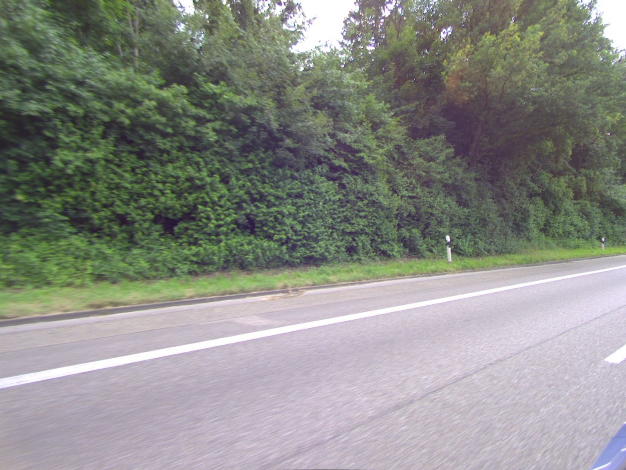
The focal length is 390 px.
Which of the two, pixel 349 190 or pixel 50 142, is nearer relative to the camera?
pixel 50 142

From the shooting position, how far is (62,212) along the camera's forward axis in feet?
31.7

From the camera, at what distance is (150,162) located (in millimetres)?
10405

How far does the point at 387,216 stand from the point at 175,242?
9688 mm

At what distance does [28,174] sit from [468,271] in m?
14.0

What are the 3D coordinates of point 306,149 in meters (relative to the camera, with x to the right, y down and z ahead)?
(-0.21, -2.85, 13.47)

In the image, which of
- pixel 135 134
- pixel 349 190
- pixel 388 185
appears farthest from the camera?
pixel 388 185

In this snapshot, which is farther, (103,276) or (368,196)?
(368,196)

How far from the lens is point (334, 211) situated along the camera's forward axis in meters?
13.9

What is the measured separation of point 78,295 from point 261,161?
648 cm

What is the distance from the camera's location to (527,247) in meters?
24.3

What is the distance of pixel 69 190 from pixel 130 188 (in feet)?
4.37

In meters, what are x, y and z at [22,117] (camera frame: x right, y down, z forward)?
(-6.55, -2.55, 8.97)

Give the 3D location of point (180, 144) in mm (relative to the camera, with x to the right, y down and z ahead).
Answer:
(-3762, -2472, 11174)

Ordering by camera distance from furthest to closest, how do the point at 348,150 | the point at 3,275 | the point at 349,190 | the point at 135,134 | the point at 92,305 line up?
the point at 348,150 > the point at 349,190 > the point at 135,134 > the point at 3,275 > the point at 92,305

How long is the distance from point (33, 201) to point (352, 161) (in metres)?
10.1

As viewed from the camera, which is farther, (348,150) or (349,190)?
(348,150)

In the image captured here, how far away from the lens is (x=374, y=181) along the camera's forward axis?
1536 cm

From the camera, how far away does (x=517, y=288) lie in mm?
10308

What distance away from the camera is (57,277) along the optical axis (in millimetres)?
8495

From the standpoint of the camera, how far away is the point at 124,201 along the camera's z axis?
10193 mm

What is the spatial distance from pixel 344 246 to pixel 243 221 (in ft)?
13.2

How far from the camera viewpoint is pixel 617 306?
7.87 meters
